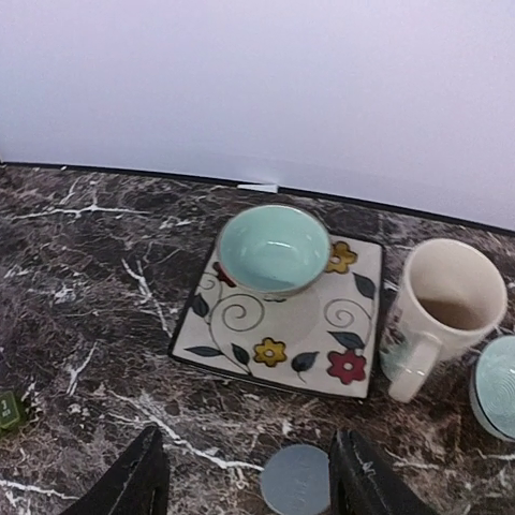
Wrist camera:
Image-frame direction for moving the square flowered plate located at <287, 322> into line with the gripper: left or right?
Left.
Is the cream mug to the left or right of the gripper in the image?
Right.
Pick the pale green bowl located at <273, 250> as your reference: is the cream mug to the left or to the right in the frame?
Right.
